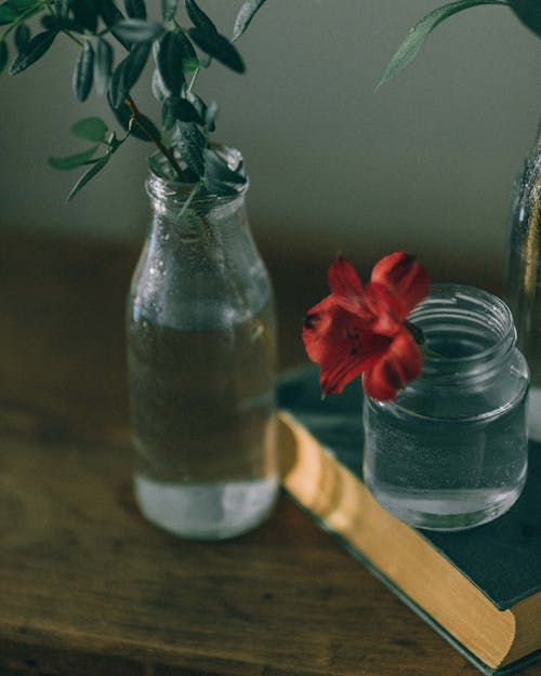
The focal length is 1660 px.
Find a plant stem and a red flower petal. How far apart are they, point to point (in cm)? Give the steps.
Plant stem: pixel (154, 137), depth ≈ 68.6 cm
Red flower petal: pixel (340, 344), depth ≈ 64.7 cm
Difference across the image ≈ 11.3 cm
Depth difference = 68.6 − 64.7 = 3.9 cm
Distance = √(difference across the image² + depth difference²) = √(11.3² + 3.9²) = 12.0 cm
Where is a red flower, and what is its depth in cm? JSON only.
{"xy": [368, 327], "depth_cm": 64.5}
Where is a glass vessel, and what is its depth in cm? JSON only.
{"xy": [201, 366], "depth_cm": 76.7}
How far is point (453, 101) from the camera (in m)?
0.943
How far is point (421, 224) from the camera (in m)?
0.995
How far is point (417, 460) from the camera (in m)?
0.707
